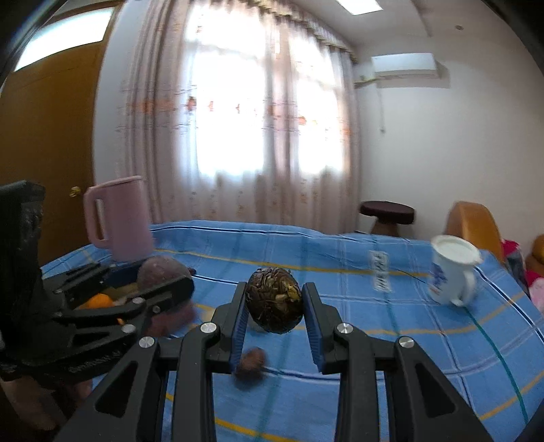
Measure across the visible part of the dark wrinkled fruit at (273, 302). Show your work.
True size: about 3.6 cm
Edge pixels: (269, 267), (277, 333)
Size in the image = sqrt((277 - 269)^2 + (333 - 267)^2) = 66 px
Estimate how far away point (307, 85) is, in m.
1.535
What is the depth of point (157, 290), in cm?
12.1
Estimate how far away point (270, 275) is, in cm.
10.8
